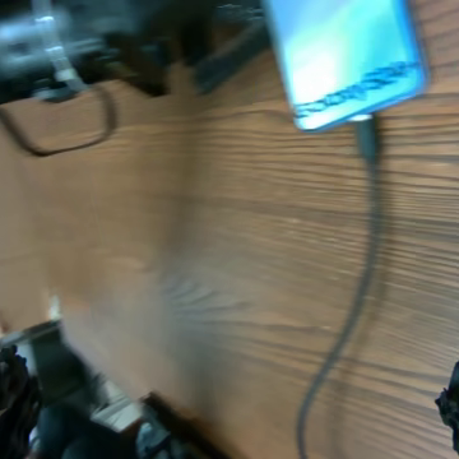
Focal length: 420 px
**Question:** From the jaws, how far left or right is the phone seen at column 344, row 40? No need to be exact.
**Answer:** right: 2 inches

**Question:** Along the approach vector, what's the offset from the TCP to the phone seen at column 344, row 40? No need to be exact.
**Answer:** 7 inches

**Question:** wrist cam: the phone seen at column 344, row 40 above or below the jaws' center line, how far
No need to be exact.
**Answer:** up: 3 inches

